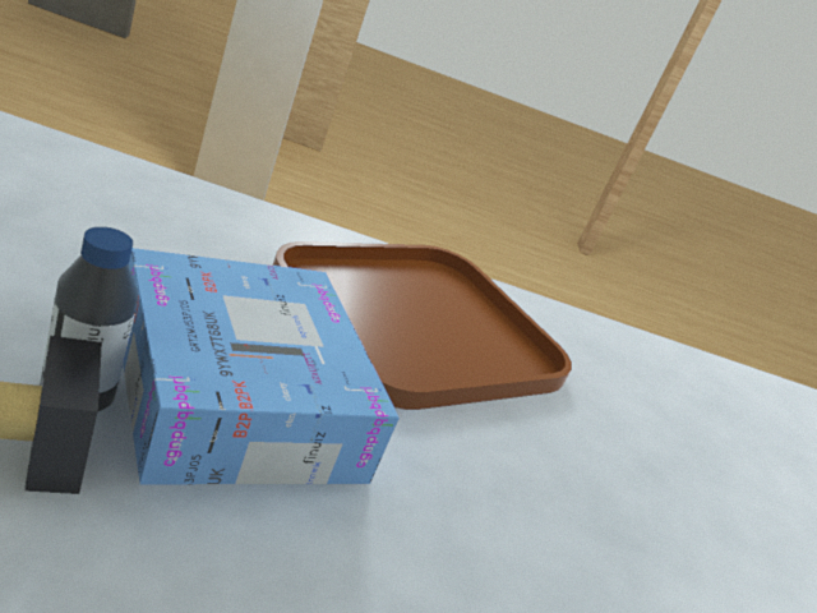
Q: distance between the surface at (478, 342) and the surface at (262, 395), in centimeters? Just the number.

34

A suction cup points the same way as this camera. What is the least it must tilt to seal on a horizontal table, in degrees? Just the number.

62

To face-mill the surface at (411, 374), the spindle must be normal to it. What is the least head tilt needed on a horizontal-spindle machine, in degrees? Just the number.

90

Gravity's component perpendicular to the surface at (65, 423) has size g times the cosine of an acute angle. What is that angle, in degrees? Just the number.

90

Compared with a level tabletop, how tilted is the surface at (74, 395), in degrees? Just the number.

0

